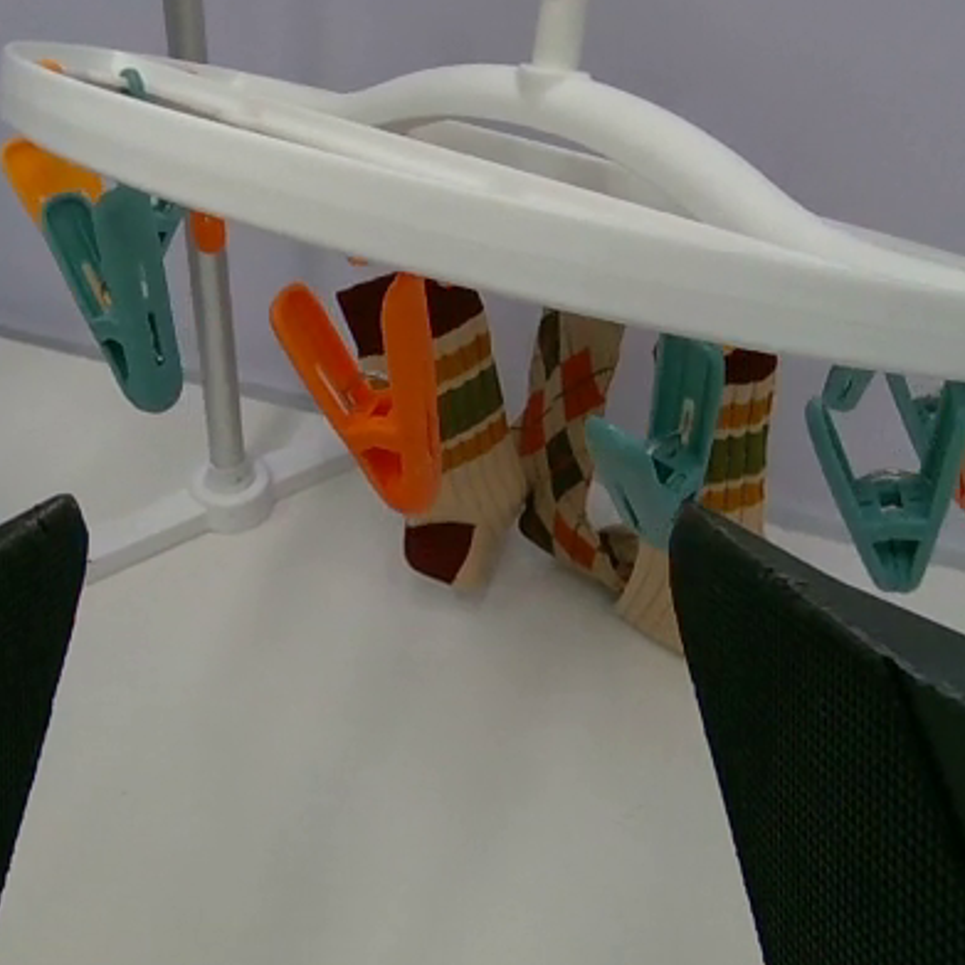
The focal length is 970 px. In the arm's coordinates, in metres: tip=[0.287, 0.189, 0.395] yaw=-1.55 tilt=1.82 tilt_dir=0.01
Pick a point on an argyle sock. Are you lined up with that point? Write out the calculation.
Argyle sock: pixel (455, 539)
Going straight down, the gripper lands: below the picture
Offset right in the picture ~ 0.034 m
Offset up in the picture ~ 0.312 m
Picture right, in the arm's axes = (cos(yaw), sin(yaw)) = (cos(-1.55), sin(-1.55)) = (0.021, -1.000)
Picture up, in the arm's axes = (-sin(yaw), cos(yaw)) = (1.000, 0.021)
Move = offset right * picture right + offset up * picture up = 0.034 * (0.021, -1.000) + 0.312 * (1.000, 0.021) = (0.313, -0.027) m
Goal = tip + move = (0.287, 0.189) + (0.313, -0.027) = (0.600, 0.162) m
Distance to move = sqrt(0.313**2 + (-0.027)**2) = 0.314 m
Lined up (within 0.02 m)? 0.314 >= 0.02, so no
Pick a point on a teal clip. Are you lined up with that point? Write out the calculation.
Teal clip: pixel (660, 484)
Going straight down, the gripper lands: below the picture
Offset right in the picture ~ 0.061 m
Offset up in the picture ~ 0.051 m
Picture right, in the arm's axes = (cos(yaw), sin(yaw)) = (cos(-1.55), sin(-1.55)) = (0.021, -1.000)
Picture up, in the arm's axes = (-sin(yaw), cos(yaw)) = (1.000, 0.021)
Move = offset right * picture right + offset up * picture up = 0.061 * (0.021, -1.000) + 0.051 * (1.000, 0.021) = (0.052, -0.060) m
Goal = tip + move = (0.287, 0.189) + (0.052, -0.060) = (0.339, 0.129) m
Distance to move = sqrt(0.052**2 + (-0.060)**2) = 0.079 m
Lined up (within 0.02 m)? 0.079 >= 0.02, so no
